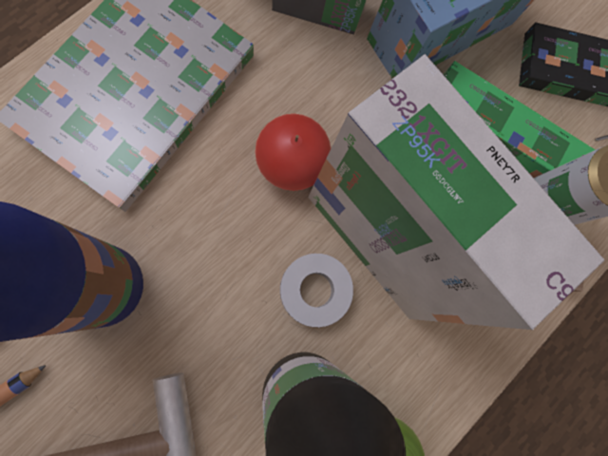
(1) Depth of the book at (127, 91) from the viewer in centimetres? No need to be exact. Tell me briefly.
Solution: Depth: 44 cm.
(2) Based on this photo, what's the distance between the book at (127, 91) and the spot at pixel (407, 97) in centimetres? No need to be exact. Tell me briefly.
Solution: Approximately 29 cm.
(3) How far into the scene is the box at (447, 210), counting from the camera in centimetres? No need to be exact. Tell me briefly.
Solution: 26 cm or so.
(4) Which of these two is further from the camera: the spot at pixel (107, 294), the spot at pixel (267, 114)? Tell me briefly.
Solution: The spot at pixel (267, 114), I'd say.
